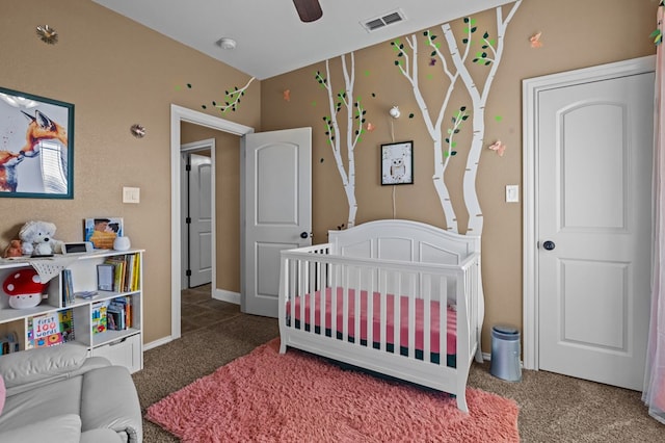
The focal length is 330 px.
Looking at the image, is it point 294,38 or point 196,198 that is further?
point 196,198

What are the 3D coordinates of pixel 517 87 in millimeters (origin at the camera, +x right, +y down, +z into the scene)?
(1313, -946, 2346)

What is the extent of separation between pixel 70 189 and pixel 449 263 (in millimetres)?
2701

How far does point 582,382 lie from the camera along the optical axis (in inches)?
83.7

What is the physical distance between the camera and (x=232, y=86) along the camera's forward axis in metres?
3.40

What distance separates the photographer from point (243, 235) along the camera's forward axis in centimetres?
363

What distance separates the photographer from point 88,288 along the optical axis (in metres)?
2.33

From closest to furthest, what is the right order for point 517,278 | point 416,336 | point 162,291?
point 416,336 < point 517,278 < point 162,291

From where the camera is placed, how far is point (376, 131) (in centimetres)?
295

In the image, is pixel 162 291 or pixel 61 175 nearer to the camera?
pixel 61 175

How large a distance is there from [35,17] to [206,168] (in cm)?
287

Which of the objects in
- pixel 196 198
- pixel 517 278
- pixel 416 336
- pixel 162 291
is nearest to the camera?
pixel 416 336

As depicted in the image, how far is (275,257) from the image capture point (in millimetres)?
3434

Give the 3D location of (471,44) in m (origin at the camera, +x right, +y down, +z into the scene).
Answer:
(1.04, -1.33, 2.49)

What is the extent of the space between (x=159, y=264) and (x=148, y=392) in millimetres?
1083

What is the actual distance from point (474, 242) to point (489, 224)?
7.9 inches

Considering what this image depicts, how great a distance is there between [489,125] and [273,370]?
2321 millimetres

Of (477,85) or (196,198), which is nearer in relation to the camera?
(477,85)

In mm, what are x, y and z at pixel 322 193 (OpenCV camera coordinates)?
(-98, -273, 3287)

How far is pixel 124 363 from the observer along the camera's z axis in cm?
224

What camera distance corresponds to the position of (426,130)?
2.69 meters

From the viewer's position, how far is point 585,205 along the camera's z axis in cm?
215

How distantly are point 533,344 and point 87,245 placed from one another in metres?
3.11
